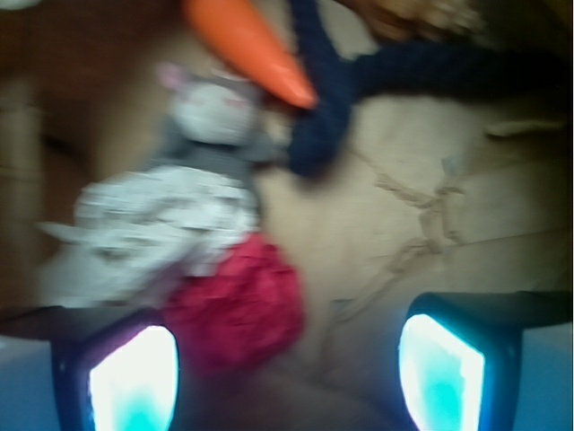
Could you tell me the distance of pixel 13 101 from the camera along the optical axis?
0.116m

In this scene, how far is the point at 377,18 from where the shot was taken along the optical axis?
0.129 m

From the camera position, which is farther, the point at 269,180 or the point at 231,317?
the point at 269,180

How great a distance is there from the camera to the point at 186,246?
0.331ft

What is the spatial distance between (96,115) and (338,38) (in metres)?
0.149

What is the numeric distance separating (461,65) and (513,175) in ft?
0.166

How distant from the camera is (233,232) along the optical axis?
0.111 metres

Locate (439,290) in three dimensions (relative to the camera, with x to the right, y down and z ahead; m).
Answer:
(0.069, 0.029, 0.120)

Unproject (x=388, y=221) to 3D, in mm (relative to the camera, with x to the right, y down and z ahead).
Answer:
(51, 1, 130)

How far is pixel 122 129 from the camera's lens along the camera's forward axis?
0.172m

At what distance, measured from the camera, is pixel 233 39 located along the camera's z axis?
0.134 metres

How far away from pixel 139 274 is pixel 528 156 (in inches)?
6.20

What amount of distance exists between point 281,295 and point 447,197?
3.20 inches

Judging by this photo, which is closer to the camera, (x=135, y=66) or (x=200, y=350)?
(x=200, y=350)

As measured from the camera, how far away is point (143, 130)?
16.8cm

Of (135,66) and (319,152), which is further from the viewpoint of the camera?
(135,66)

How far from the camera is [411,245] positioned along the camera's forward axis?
125 mm

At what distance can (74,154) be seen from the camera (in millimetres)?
177

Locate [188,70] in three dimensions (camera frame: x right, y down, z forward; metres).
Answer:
(-0.047, -0.084, 0.163)

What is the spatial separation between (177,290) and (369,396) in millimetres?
93

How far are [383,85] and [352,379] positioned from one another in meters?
0.131
